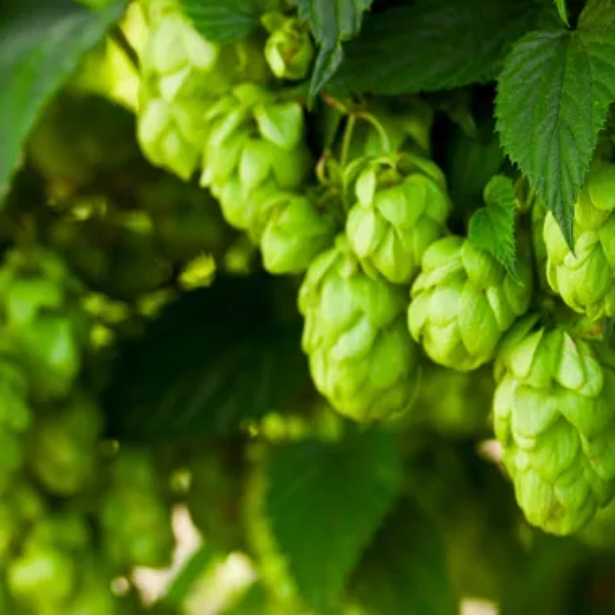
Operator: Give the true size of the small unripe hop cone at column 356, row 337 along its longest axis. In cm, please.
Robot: 3.6 cm
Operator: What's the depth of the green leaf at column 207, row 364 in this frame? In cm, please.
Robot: 55.3 cm
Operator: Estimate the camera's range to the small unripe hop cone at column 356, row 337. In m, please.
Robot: 0.433 m
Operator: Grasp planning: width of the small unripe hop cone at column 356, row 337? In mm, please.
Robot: 21 mm
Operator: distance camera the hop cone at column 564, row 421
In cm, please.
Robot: 41.9 cm
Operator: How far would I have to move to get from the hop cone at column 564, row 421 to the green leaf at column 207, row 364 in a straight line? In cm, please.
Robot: 16.0 cm
